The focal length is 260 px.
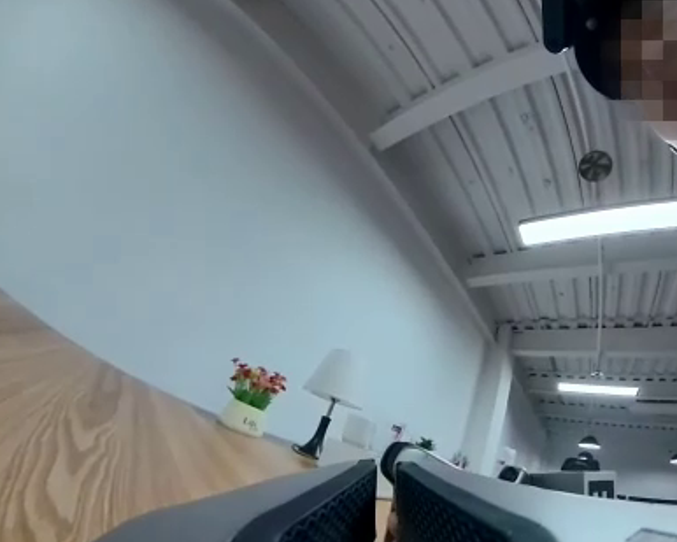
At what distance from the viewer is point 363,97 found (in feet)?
6.51

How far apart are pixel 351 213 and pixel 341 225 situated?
0.14 meters

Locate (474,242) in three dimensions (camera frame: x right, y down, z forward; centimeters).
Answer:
(134.4, -31.7, 245.5)

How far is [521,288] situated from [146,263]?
3.11 metres

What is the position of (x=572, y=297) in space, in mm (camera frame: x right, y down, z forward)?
(2435, 184, 2137)

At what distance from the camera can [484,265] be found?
8.033 feet

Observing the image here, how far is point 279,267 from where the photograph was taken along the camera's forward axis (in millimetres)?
1440

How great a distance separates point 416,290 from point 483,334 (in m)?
1.31

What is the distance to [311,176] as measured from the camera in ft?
5.50

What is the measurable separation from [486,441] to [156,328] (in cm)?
282.6

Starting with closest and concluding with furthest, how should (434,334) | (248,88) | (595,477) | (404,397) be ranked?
(595,477), (248,88), (404,397), (434,334)

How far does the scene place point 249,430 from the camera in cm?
61.8

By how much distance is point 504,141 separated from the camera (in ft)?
5.55

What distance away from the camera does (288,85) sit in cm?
170.1

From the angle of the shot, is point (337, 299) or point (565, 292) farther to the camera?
point (565, 292)

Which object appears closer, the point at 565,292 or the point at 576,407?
the point at 565,292

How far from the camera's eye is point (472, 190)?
6.884 ft

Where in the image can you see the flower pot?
(251, 395)
